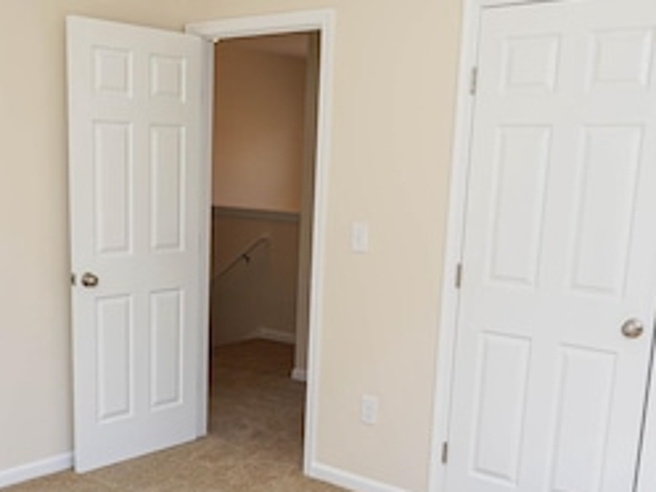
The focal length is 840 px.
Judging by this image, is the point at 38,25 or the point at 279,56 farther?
the point at 279,56

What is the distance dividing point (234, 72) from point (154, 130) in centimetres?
399

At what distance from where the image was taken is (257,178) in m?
8.13

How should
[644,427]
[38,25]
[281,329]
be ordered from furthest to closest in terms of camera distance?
1. [281,329]
2. [38,25]
3. [644,427]

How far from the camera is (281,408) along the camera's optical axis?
4994mm

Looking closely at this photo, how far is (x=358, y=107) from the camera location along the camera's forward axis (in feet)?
11.9

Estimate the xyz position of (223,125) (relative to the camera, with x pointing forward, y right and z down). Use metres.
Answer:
(7.76, -0.97, -1.07)

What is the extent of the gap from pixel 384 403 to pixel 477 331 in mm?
547

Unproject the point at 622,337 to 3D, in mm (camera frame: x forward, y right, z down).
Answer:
(3036, 1029, 333)

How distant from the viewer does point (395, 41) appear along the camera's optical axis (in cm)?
352

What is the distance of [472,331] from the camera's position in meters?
3.38

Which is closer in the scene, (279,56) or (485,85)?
(485,85)

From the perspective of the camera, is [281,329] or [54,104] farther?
[281,329]

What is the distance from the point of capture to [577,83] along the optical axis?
10.2 ft

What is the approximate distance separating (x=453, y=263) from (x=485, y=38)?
0.84 m

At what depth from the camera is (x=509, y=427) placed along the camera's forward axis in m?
3.30

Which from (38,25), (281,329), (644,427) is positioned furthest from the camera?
(281,329)

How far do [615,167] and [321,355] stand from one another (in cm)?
148

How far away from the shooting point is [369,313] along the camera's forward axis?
3653mm

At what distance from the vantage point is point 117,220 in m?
3.80

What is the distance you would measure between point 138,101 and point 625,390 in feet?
7.82

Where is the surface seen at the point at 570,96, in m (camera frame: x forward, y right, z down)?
(3.12, 0.84, -0.51)

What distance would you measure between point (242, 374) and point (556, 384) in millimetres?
3045
